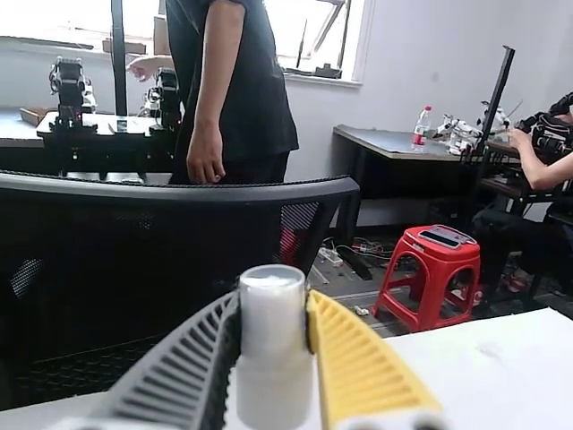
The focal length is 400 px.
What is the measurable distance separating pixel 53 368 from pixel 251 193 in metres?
0.321

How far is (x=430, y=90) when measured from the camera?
215.9cm

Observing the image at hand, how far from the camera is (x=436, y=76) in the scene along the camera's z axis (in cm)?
213.9

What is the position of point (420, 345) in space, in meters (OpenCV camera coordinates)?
(0.156, 0.150, 0.474)

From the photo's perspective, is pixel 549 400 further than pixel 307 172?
No

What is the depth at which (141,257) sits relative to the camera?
48.2 centimetres

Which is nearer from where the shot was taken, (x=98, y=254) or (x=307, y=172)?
(x=98, y=254)

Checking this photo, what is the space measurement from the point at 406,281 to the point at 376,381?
158.0cm

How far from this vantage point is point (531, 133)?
151.3cm

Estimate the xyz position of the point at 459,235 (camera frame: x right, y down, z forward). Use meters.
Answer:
(0.634, 0.067, 1.484)

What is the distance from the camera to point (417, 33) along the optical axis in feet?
6.646

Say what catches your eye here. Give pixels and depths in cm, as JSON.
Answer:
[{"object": "black chair", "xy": [180, 233], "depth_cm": 47.1}]

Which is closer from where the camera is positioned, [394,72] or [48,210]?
[48,210]

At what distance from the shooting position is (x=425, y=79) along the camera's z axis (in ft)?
6.982

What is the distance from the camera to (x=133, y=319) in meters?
0.528

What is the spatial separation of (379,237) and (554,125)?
984 millimetres

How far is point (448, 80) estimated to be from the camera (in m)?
2.161

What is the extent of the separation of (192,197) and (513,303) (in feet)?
5.373
